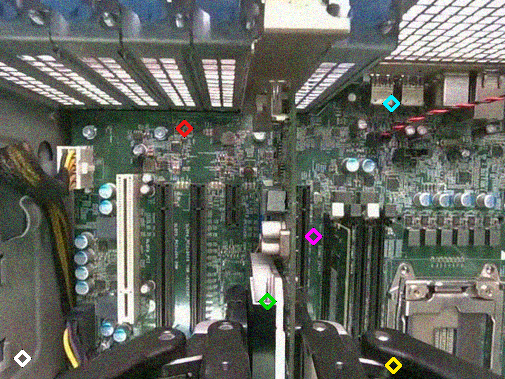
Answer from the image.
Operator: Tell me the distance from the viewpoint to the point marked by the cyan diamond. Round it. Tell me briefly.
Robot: 0.20 m from the camera.
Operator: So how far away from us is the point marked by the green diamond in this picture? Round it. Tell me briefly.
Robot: 0.12 m from the camera.
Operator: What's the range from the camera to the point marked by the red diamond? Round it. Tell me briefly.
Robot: About 0.21 m from the camera.
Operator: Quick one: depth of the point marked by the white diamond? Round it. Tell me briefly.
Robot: It's roughly 0.17 m from the lens.
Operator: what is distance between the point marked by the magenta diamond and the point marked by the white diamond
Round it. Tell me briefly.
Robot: Roughly 0.17 m in a straight line.
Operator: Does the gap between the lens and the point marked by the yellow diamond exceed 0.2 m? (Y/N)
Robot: N.
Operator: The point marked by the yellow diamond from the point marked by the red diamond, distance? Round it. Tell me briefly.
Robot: Roughly 0.16 m in a straight line.
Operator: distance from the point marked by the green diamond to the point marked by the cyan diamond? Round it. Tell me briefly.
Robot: Around 0.14 m.
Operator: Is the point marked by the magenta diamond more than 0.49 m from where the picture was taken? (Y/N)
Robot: N.
